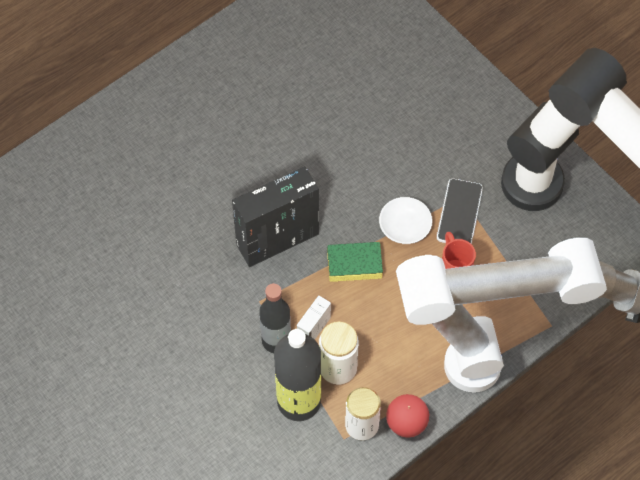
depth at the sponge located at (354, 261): 3.33m.
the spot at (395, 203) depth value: 3.41m.
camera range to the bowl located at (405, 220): 3.41m.
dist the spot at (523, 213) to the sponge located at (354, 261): 0.38m.
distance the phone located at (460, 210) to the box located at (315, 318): 0.42m.
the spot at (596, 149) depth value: 4.27m.
